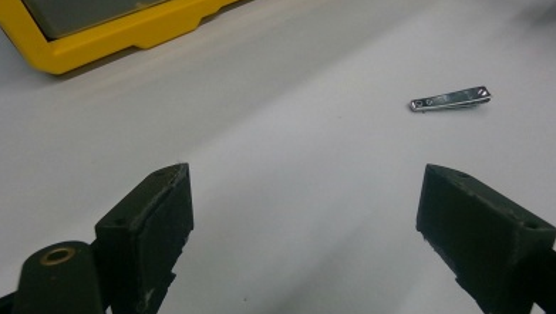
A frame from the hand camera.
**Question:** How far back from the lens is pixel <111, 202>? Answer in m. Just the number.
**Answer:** 0.179

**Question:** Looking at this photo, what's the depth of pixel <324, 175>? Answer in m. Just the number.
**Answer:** 0.195

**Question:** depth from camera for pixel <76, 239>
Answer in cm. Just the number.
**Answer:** 16.5

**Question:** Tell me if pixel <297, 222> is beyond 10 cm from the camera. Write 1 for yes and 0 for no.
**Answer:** 1

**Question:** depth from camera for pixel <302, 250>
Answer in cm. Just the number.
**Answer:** 16.6

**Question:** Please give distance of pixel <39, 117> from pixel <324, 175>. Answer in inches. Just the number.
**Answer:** 8.0

